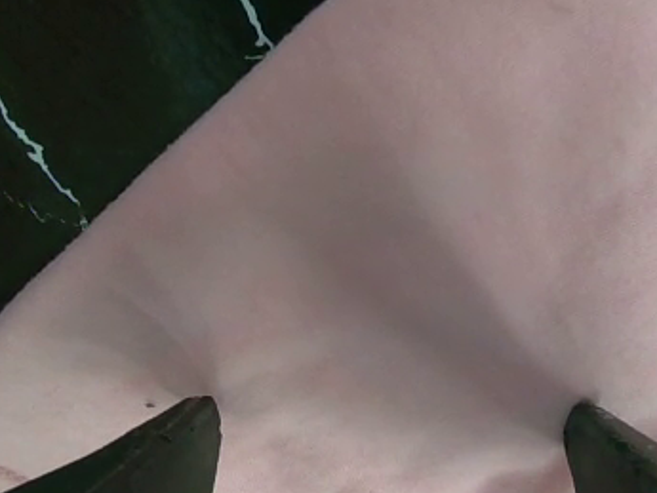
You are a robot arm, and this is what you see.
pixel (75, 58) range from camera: 13.0 cm
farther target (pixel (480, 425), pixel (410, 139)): pixel (480, 425)
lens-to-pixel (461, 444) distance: 15.3 cm
